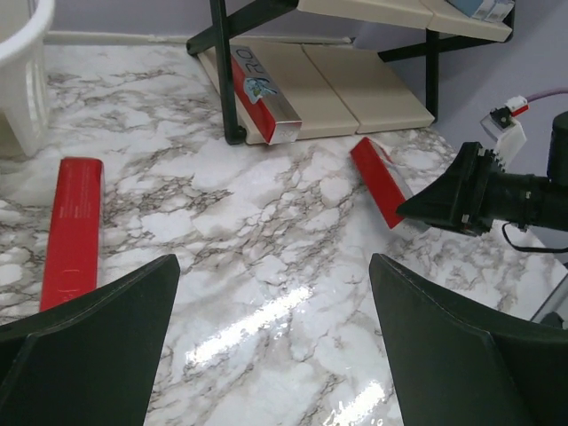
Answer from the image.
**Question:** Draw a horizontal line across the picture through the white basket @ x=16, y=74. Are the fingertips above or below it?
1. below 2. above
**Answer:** 1. below

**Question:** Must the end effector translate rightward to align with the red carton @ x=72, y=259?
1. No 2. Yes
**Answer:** 1. No

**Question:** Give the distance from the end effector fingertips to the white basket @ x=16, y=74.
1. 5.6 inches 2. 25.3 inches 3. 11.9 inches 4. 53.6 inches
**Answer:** 3. 11.9 inches

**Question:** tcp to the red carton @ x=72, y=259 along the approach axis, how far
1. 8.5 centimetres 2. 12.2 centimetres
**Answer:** 1. 8.5 centimetres

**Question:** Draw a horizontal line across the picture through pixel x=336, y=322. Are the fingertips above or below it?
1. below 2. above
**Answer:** 2. above

